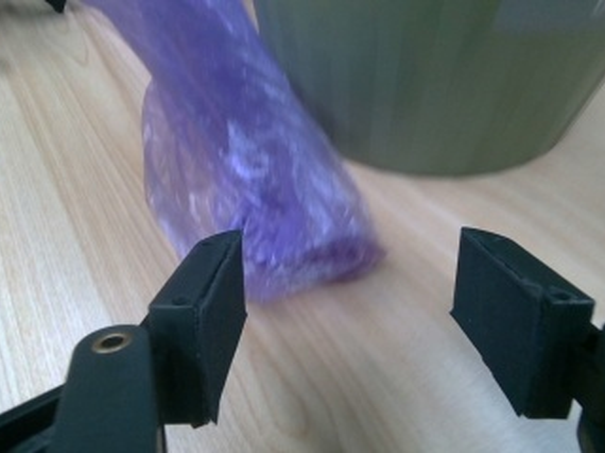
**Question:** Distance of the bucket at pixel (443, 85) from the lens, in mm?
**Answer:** 143 mm.

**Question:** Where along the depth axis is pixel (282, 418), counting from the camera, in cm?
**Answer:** 12 cm.

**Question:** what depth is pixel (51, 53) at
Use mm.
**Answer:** 266 mm.

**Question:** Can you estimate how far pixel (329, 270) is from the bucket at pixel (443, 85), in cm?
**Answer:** 8 cm.

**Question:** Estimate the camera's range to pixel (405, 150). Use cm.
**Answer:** 17 cm.

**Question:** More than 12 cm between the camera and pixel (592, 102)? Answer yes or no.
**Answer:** Yes.

